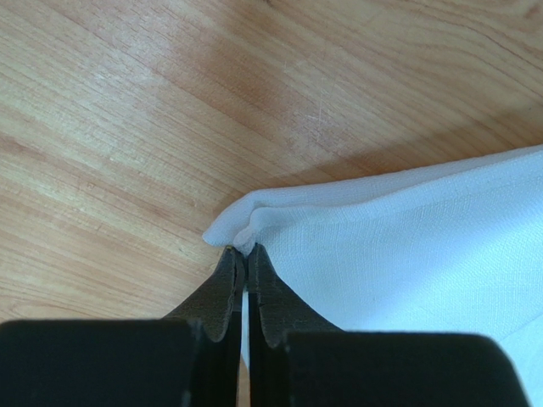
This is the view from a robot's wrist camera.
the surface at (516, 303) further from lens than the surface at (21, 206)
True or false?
true
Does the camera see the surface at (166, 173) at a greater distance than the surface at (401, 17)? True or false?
true
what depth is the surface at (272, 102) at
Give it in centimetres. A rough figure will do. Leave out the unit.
12
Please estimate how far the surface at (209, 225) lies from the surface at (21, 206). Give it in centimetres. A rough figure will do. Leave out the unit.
7
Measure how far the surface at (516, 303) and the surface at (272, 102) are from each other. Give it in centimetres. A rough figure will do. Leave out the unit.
16
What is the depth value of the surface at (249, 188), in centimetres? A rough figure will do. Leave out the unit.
14
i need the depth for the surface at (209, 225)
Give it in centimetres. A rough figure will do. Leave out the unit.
15
